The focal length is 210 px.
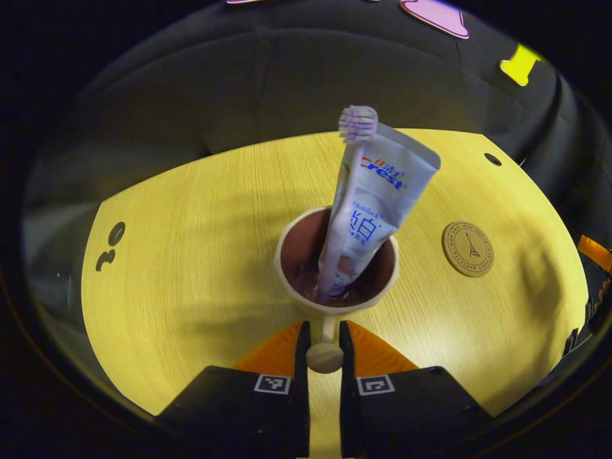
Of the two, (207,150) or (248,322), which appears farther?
(207,150)

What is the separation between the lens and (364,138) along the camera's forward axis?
0.267 feet

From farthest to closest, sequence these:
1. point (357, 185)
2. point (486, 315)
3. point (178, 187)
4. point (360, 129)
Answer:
point (178, 187)
point (486, 315)
point (357, 185)
point (360, 129)

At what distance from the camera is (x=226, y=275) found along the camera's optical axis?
0.212m

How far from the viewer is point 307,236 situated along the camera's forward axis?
0.147 m

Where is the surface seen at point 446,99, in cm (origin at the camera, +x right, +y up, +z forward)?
(27.2, 30.5, 25.7)

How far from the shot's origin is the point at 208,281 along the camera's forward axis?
20.8 centimetres

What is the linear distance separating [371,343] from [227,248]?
193 mm

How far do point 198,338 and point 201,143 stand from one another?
0.320 m

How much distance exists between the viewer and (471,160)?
0.318m

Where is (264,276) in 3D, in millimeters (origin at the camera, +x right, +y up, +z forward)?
(-45, -56, 211)

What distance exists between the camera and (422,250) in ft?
0.712

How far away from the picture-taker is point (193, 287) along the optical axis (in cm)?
20.3

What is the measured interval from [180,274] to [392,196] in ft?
0.804

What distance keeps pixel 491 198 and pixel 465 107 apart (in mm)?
252

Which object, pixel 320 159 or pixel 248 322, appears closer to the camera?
pixel 248 322

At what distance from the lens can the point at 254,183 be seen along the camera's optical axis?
0.286 metres

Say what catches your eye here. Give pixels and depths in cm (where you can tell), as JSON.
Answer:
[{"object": "round brown coaster", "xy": [468, 249], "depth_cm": 21.2}, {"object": "beige cup", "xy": [335, 301]}, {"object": "wooden desktop", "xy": [187, 267], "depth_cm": 21.8}, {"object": "white toothpaste tube", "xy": [381, 191], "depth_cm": 9.6}, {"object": "pale pink toothbrush", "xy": [347, 191], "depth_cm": 10.0}]
